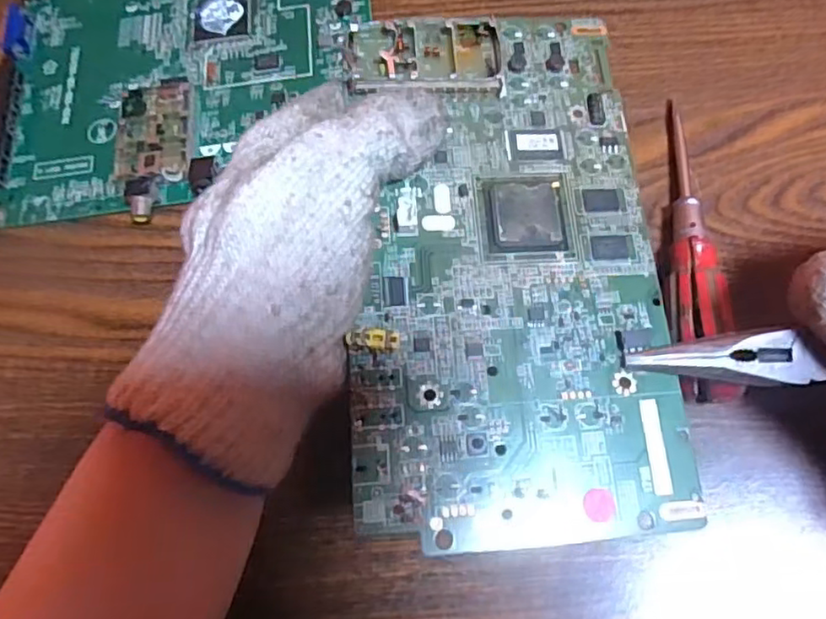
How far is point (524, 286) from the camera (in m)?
0.201
